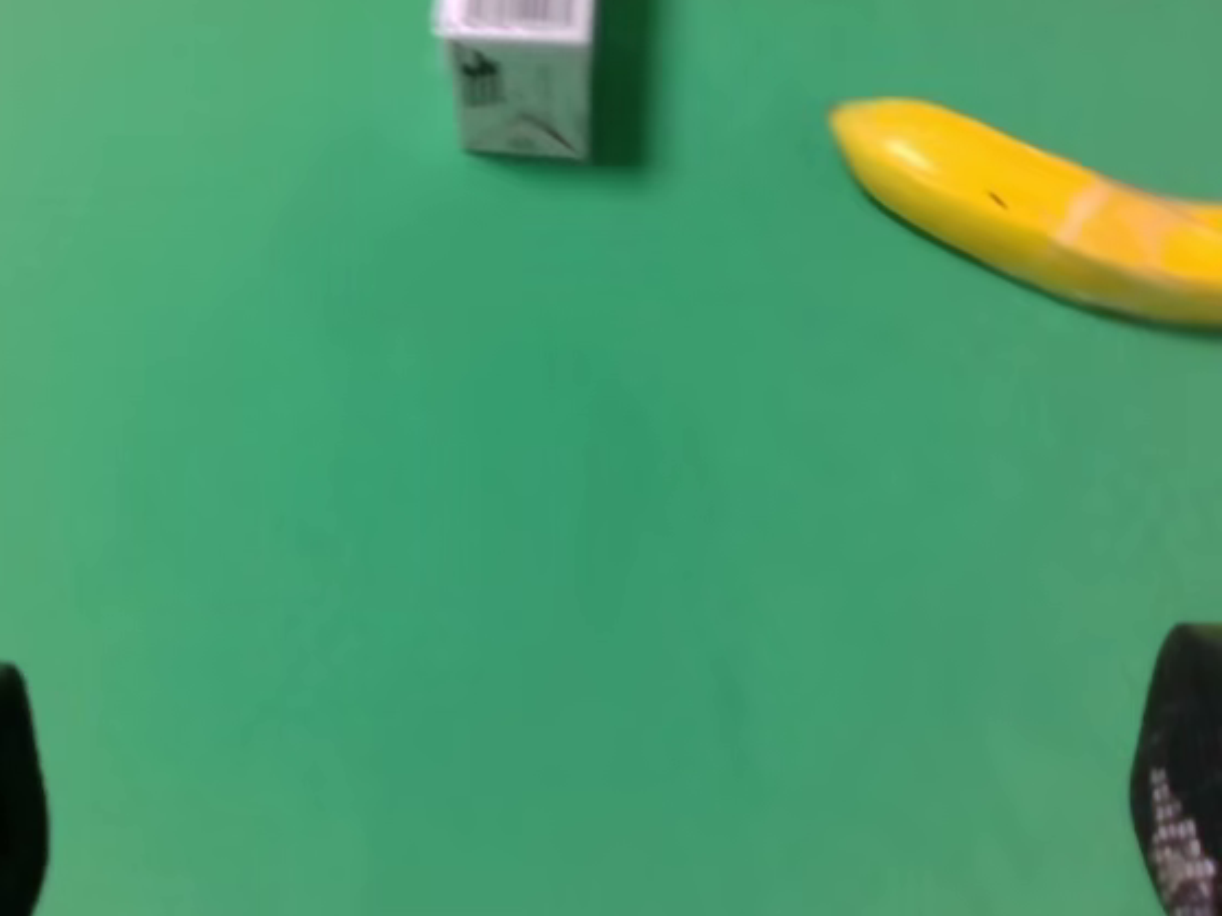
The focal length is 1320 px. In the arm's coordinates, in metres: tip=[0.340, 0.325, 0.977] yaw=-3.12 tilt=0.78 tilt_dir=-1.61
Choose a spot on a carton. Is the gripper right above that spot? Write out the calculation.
Carton: at (523, 16)
Spot straight below the gripper: (496, 867)
Offset right in the image ≈ 0.007 m
Offset up in the image ≈ 0.220 m
Image right, in the arm's axes = (cos(yaw), sin(yaw)) = (cos(-3.12), sin(-3.12)) = (-1.000, -0.022)
Image up, in the arm's axes = (-sin(yaw), cos(yaw)) = (0.022, -1.000)
Move = offset right · image right + offset up · image up = 0.007 · (-1.000, -0.022) + 0.220 · (0.022, -1.000) = (-0.002, -0.220) m
Target = tip + move = (0.340, 0.325) + (-0.002, -0.220) = (0.338, 0.105) m
Length of the move = √((-0.002)² + (-0.220)²) = 0.220 m
Lined up (within 0.02 m)? 0.220 ≥ 0.02, so no
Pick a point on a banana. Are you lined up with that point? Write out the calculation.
Banana: at (1037, 215)
Spot straight below the gripper: (496, 867)
Offset right in the image ≈ 0.156 m
Offset up in the image ≈ 0.177 m
Image right, in the arm's axes = (cos(yaw), sin(yaw)) = (cos(-3.12), sin(-3.12)) = (-1.000, -0.022)
Image up, in the arm's axes = (-sin(yaw), cos(yaw)) = (0.022, -1.000)
Move = offset right · image right + offset up · image up = 0.156 · (-1.000, -0.022) + 0.177 · (0.022, -1.000) = (-0.152, -0.180) m
Target = tip + move = (0.340, 0.325) + (-0.152, -0.180) = (0.188, 0.145) m
Length of the move = √((-0.152)² + (-0.180)²) = 0.236 m
Lined up (within 0.02 m)? 0.236 ≥ 0.02, so no
